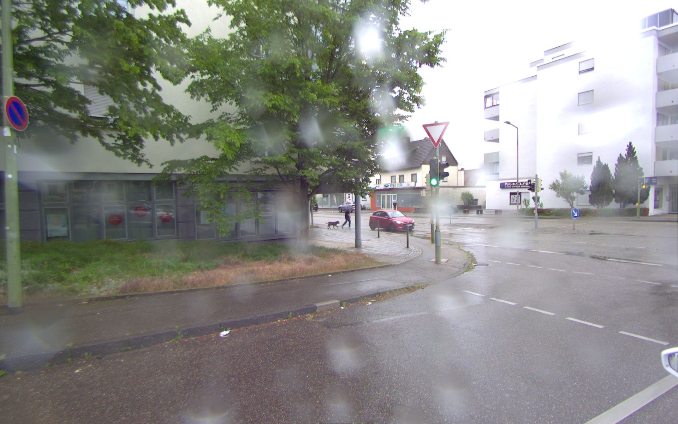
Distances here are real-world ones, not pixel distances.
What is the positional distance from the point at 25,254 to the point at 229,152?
4.35 meters

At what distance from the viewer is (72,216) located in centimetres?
999

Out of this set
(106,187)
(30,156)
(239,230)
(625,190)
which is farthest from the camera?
(625,190)

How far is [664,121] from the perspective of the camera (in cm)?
3099

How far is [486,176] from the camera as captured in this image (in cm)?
4468

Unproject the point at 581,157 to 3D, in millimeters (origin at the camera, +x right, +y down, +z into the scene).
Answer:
(24408, -5610, 35333)

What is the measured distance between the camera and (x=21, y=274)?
5.27 metres

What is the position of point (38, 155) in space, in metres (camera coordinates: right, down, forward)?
(-8.04, -1.50, 9.22)

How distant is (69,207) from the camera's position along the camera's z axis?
9723mm

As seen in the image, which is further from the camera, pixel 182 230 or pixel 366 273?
pixel 182 230

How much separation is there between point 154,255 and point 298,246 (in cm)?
357

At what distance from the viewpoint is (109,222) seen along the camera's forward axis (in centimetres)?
1039

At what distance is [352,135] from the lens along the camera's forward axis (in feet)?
31.9

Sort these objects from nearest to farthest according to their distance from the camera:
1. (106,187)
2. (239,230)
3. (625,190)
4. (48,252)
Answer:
(48,252) → (106,187) → (239,230) → (625,190)

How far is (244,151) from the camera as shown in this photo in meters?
8.13

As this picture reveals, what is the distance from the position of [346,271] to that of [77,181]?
8.21m

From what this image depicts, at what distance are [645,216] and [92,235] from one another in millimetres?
33255

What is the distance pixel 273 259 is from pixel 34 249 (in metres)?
5.27

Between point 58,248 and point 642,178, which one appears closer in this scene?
point 58,248

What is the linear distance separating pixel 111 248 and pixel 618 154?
35722 mm

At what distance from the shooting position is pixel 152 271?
627cm

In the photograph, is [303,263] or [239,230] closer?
[303,263]

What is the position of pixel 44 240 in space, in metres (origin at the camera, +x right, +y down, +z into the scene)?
(-7.71, 0.64, 9.02)
